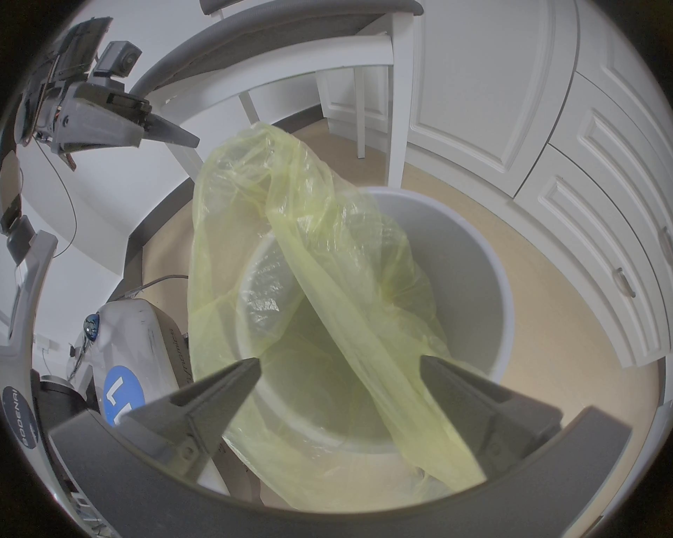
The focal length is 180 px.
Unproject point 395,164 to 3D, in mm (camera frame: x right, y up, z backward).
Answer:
(98, 173, -268)

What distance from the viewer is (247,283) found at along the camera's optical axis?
0.485 feet

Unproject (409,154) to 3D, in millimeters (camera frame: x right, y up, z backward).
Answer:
(249, 389, -530)

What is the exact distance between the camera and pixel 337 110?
1.931 feet

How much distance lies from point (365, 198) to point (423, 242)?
83mm

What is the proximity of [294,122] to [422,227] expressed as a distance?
3.256ft

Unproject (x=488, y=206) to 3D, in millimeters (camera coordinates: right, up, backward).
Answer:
(447, 186, -424)

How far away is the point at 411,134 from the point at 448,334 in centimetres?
57.1

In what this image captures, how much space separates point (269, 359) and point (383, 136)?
28.56 inches

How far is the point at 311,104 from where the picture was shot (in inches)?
29.68

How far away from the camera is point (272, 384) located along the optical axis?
0.113 metres

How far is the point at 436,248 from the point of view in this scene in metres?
0.186

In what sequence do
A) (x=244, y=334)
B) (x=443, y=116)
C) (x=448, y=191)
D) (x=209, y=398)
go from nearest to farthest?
1. (x=209, y=398)
2. (x=244, y=334)
3. (x=443, y=116)
4. (x=448, y=191)

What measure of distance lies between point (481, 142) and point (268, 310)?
57.0cm

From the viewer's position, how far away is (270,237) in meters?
0.161

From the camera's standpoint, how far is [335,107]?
1.906ft

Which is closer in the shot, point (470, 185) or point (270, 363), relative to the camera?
point (270, 363)

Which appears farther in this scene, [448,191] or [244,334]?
[448,191]

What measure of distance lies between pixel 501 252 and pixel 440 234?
1.228ft

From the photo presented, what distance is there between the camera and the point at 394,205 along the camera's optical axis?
183 millimetres

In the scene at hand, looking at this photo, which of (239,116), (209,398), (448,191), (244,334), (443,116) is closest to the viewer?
(209,398)

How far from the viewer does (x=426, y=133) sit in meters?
0.421

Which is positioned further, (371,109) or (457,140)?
(371,109)
